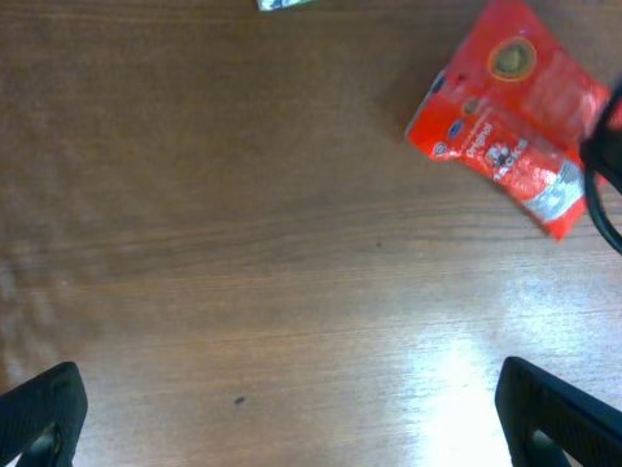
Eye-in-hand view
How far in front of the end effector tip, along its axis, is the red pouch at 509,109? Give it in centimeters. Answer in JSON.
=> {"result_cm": 21.8}
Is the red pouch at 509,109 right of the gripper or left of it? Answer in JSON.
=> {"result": "right"}
